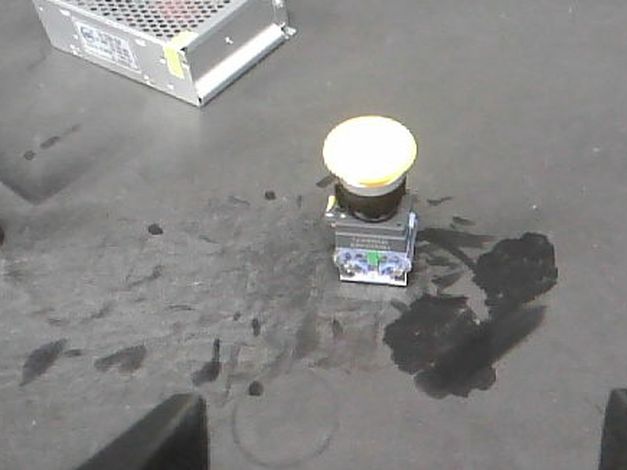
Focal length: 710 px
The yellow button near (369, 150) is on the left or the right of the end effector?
The yellow button near (369, 150)? left.

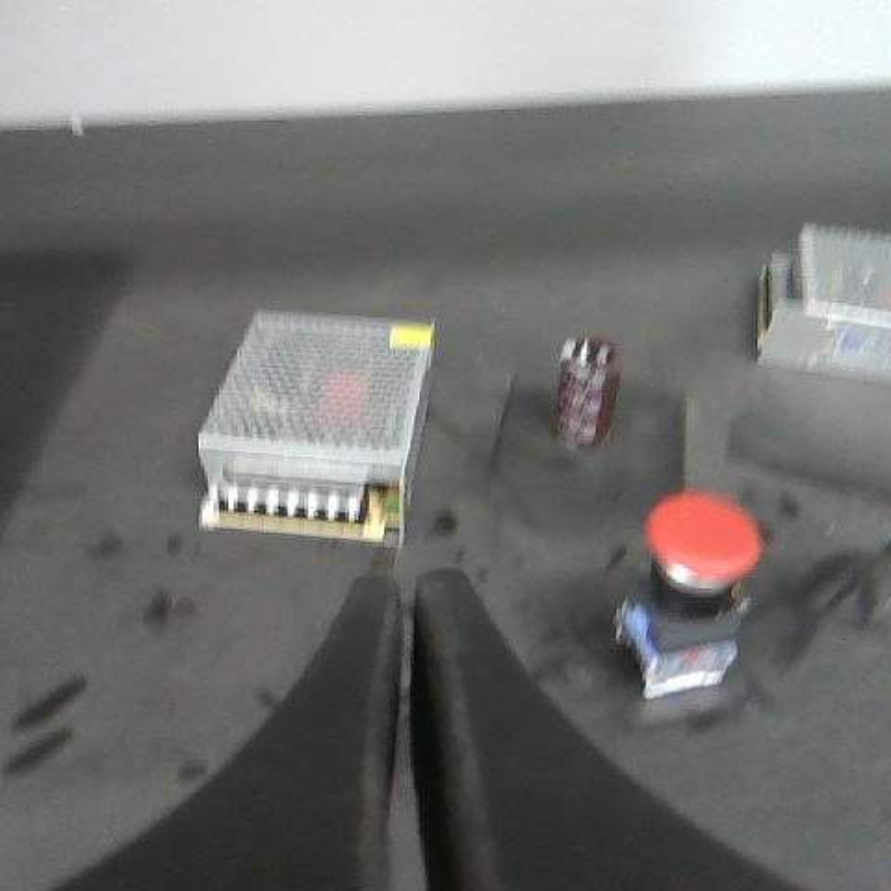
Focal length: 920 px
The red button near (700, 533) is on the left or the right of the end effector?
The red button near (700, 533)? right.

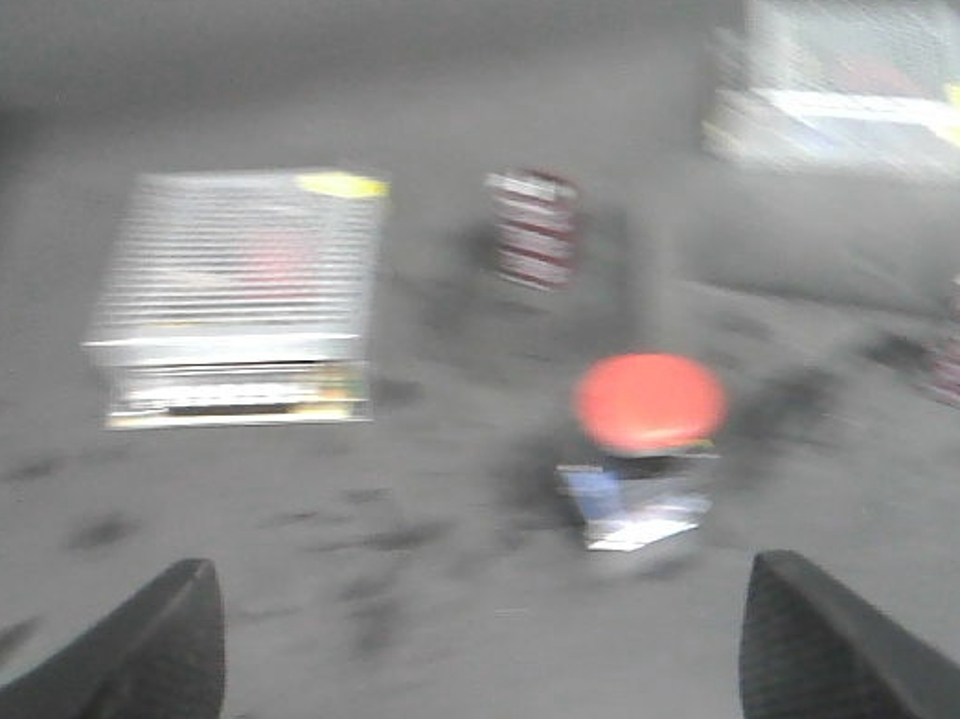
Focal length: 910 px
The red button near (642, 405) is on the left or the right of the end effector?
The red button near (642, 405)? right.

